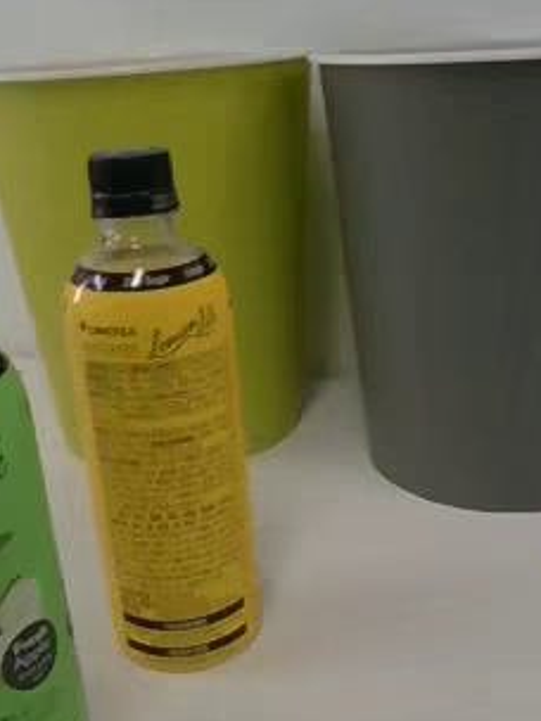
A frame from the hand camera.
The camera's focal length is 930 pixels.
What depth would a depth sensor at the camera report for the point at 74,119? 47.1 centimeters
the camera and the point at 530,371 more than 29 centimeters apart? yes
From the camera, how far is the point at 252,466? 55.8 centimeters
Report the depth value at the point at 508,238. 42.6 centimeters
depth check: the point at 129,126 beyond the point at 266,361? no
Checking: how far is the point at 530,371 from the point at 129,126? 23.0 centimeters
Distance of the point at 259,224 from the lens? 52.0 centimeters
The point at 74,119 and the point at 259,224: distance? 11.2 centimeters
